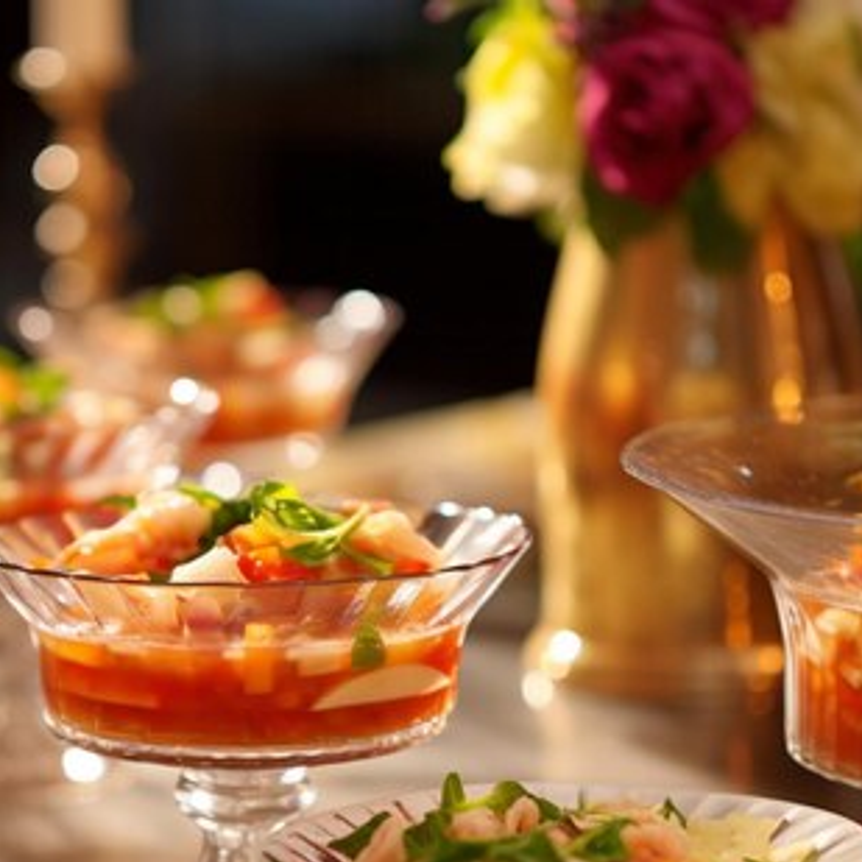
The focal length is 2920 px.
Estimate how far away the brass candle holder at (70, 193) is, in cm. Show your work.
Opposite edges: (54, 47), (83, 310)
Real size ~ 32.4 cm
Size in pixels = sqrt((83 - 54)**2 + (310 - 47)**2) = 265 px
Depth = focal length * real size / size in pixels = 2920 * 32.4 / 265 = 357.0 cm
